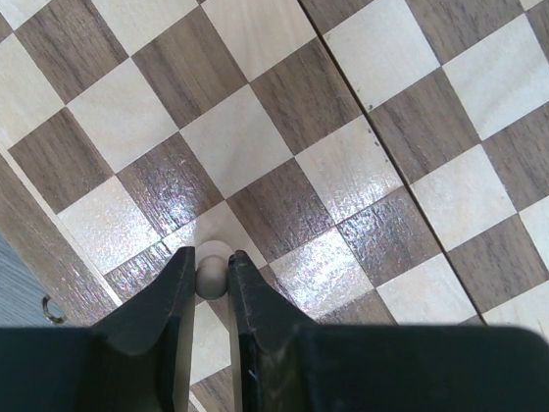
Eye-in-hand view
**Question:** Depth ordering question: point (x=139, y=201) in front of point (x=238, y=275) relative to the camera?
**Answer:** no

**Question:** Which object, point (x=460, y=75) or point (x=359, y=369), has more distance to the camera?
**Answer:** The more distant is point (x=460, y=75).

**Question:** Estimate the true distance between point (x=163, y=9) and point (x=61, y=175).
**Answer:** The distance is about 2.8 in.

